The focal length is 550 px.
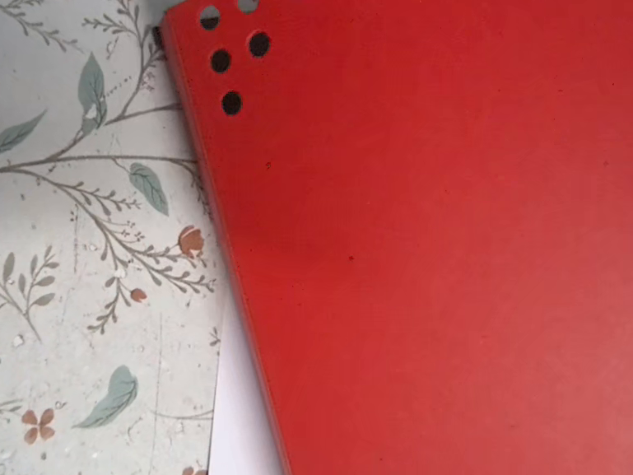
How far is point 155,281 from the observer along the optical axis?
211 mm

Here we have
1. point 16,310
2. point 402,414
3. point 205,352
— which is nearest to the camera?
point 16,310

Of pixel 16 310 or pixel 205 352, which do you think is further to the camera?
pixel 205 352

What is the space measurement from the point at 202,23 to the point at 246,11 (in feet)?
0.05

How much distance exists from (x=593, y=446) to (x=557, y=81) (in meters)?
0.10

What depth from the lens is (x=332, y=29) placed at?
188 mm

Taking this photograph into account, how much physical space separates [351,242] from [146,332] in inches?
3.30

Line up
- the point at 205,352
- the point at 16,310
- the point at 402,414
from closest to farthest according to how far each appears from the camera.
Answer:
1. the point at 16,310
2. the point at 402,414
3. the point at 205,352

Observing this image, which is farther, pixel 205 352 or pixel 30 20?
pixel 205 352

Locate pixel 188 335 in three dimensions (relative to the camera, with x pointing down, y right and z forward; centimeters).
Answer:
(3.7, -5.3, 21.9)

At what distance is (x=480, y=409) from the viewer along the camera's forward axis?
198 mm

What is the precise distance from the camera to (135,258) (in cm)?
20.6

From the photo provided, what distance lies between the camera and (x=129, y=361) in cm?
20.3

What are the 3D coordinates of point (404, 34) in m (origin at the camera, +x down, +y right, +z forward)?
(-0.059, 0.024, 0.186)

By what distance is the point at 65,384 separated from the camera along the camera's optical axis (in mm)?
187

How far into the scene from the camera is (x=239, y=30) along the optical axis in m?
0.19

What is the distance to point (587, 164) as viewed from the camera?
0.18 meters

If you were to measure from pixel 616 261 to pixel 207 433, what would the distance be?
0.15 m

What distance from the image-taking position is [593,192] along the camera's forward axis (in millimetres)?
186

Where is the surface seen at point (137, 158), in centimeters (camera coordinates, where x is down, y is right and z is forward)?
(-2.9, -7.1, 20.9)

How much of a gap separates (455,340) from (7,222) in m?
0.16

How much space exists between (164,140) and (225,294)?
6.5cm
